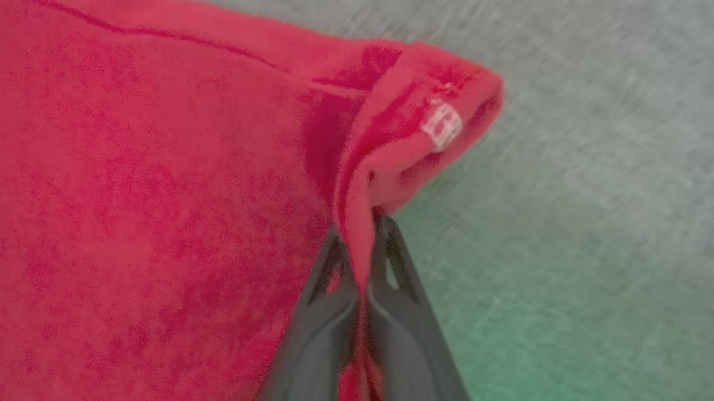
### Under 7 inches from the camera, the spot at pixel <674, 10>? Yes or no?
yes

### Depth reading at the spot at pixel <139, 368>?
4.4 inches

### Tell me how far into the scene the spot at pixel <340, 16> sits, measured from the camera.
4.3 inches

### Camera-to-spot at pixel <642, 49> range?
4.6 inches

